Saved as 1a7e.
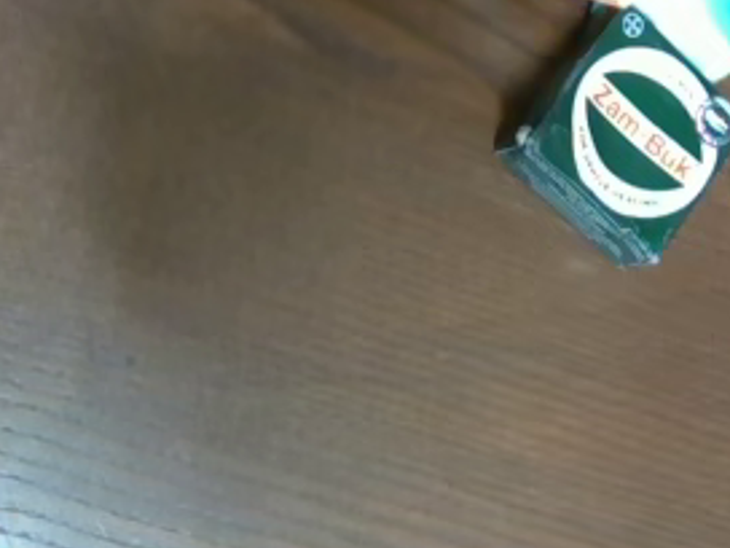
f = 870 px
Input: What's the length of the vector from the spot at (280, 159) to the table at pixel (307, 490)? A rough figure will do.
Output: 4 inches.
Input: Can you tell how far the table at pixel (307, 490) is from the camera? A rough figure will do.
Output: 11 inches.
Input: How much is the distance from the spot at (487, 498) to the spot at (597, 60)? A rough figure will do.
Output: 6 inches.
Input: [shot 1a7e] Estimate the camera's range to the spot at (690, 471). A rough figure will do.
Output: 12 inches.
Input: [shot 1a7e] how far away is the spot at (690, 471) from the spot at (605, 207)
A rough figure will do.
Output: 4 inches.
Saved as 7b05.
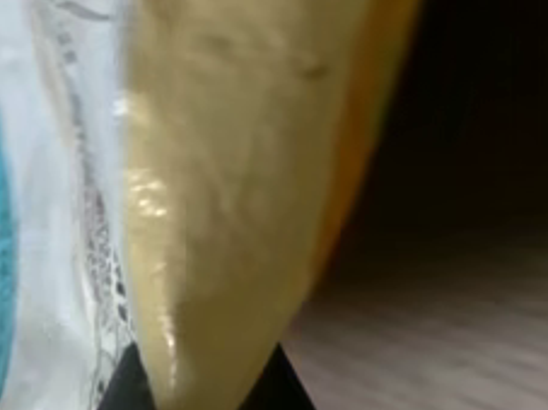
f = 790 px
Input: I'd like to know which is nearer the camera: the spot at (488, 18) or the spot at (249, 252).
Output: The spot at (249, 252).
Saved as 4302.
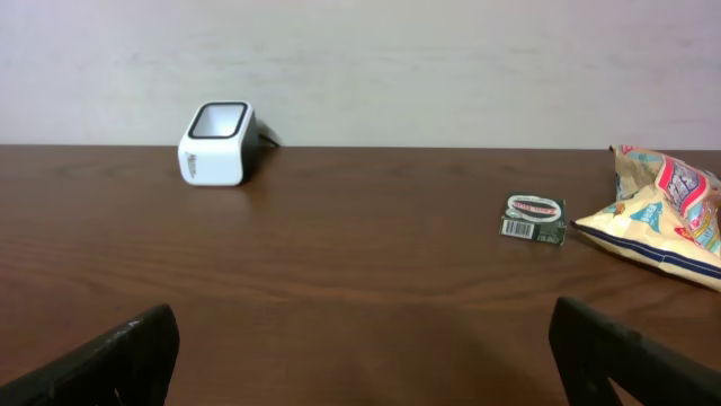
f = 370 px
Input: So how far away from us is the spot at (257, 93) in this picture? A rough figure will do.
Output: 23 inches.
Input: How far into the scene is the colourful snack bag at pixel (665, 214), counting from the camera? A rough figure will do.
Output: 14 inches.
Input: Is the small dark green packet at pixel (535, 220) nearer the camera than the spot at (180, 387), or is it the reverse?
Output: The spot at (180, 387).
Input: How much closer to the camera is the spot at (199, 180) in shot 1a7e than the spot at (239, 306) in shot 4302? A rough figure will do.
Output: 2 inches.
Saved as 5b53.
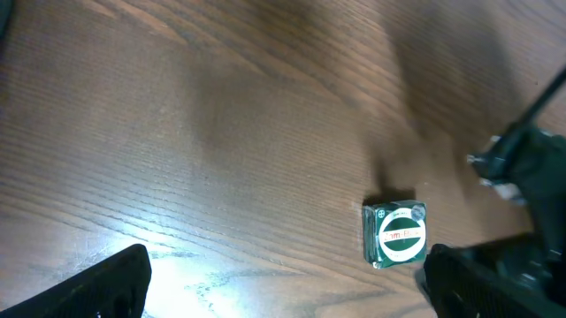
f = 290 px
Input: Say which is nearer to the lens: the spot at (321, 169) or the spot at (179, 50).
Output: The spot at (179, 50).
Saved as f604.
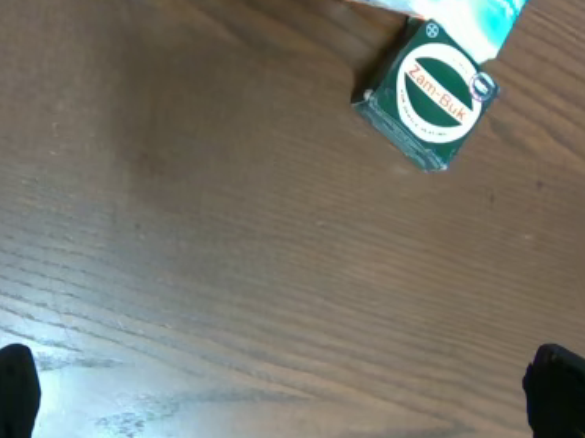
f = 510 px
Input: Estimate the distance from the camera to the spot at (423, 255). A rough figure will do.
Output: 12 inches.
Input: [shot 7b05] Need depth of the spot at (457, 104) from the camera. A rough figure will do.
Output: 5 inches.
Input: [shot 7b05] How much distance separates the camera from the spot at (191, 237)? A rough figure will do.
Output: 3 inches.
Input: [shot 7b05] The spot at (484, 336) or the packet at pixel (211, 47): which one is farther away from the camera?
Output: The spot at (484, 336).
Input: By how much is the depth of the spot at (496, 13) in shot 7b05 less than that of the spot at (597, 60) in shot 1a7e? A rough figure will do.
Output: 7 inches.
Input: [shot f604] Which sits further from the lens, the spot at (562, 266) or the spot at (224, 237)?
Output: The spot at (562, 266).
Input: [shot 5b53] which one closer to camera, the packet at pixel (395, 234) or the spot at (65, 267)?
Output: The spot at (65, 267).
